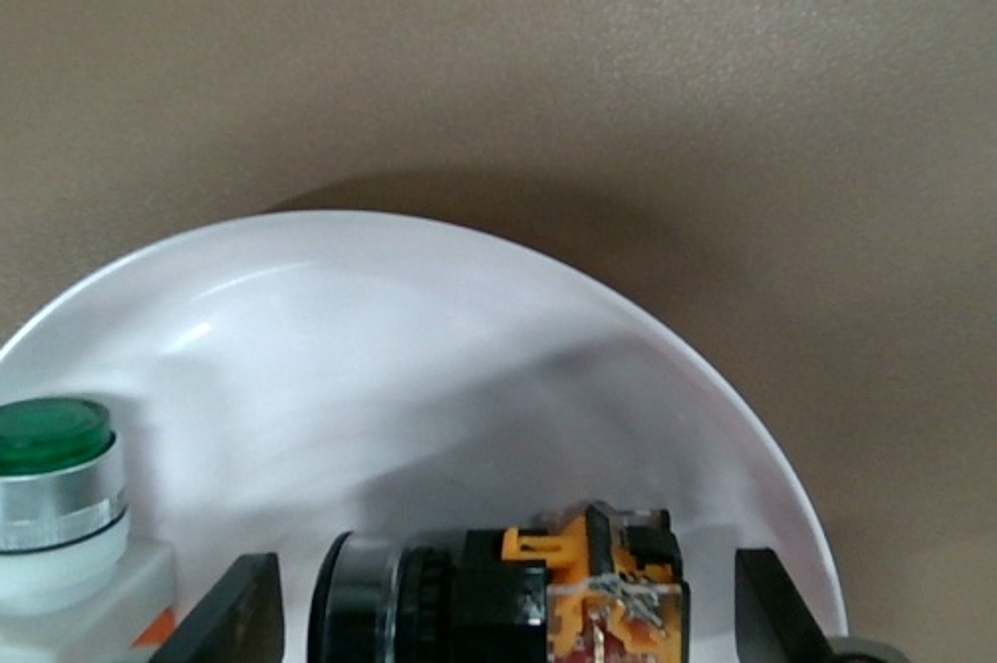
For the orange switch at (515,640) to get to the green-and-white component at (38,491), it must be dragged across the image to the left.
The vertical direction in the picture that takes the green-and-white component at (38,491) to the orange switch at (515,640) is down.
